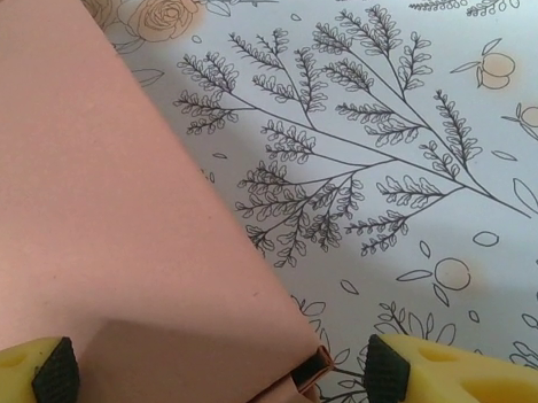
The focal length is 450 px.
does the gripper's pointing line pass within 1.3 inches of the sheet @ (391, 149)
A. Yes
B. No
B
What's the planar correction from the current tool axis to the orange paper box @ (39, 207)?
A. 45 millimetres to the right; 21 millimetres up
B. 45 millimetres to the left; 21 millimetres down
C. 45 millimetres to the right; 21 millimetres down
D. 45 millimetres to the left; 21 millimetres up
D
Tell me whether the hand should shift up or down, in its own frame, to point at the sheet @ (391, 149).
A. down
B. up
B
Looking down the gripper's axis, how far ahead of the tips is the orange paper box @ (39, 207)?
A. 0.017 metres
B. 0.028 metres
B
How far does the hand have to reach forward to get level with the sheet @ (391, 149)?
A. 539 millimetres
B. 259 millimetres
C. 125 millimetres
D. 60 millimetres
D
